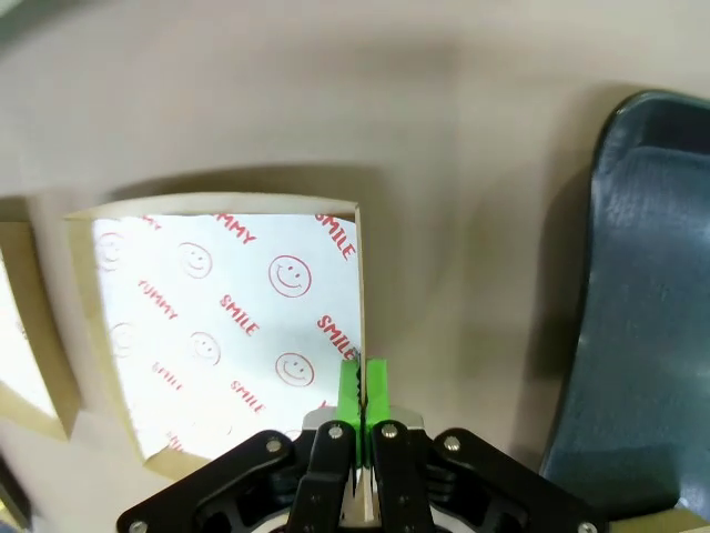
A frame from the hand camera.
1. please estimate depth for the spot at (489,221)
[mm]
147mm
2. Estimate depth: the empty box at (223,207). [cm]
14.1cm
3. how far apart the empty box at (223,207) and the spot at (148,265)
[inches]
1.9in
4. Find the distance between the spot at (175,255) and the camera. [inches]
6.1in
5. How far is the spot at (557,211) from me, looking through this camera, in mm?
142mm
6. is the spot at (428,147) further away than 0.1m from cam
yes
